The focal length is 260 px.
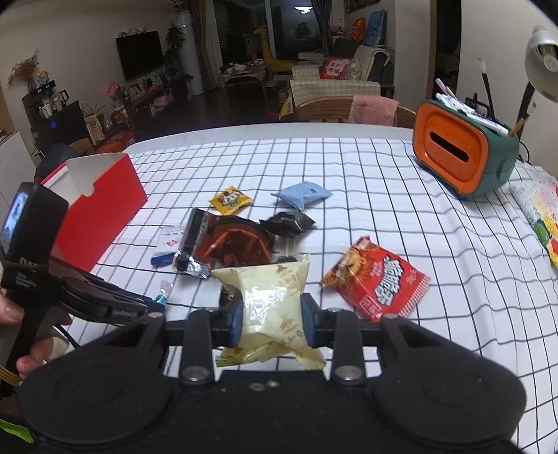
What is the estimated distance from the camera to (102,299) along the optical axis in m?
0.15

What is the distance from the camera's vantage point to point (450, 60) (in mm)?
2578

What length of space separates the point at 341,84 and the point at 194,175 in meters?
1.68

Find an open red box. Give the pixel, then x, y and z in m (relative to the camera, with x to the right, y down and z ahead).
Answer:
[99,206], at (-0.285, -0.052, 0.356)

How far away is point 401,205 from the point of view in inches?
15.15

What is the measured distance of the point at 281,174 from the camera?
47.8 cm

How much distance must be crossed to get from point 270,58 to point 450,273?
4.88 metres

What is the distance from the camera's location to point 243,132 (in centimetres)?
64.9

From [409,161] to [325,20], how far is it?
4.64 metres

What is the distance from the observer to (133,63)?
270.9 centimetres

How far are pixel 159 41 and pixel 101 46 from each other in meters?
1.43

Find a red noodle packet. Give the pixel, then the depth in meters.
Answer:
[377, 279], 0.263 meters

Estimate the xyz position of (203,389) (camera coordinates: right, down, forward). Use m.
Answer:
(-0.016, 0.035, 0.051)

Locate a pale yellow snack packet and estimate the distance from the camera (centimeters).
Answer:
(270, 307), 13.5 centimeters

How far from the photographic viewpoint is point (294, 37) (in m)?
3.69

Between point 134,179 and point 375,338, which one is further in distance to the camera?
point 134,179

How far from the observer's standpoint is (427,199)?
1.275ft

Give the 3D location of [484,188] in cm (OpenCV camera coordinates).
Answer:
(36.3, -8.6, 33.1)

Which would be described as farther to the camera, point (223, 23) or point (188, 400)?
point (223, 23)

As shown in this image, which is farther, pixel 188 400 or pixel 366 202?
pixel 366 202

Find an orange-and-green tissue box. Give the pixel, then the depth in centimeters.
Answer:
[460, 153], 34.8 centimeters

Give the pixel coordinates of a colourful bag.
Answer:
(540, 217)
